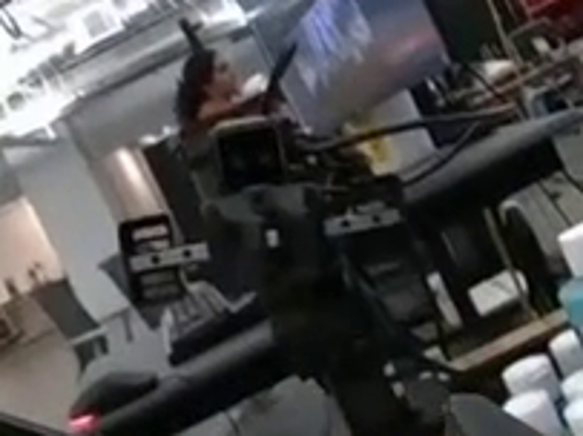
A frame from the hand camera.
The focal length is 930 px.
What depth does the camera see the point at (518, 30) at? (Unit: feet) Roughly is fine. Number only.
16
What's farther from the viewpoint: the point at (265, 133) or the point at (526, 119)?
point at (526, 119)
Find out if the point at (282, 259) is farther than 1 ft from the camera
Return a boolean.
true
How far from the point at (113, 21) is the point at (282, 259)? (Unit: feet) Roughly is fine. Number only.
15
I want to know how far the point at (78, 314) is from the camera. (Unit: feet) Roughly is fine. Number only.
16
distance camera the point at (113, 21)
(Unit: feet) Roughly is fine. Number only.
16
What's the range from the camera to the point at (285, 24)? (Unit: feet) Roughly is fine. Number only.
5
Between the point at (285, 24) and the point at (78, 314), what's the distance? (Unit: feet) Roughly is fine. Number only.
12
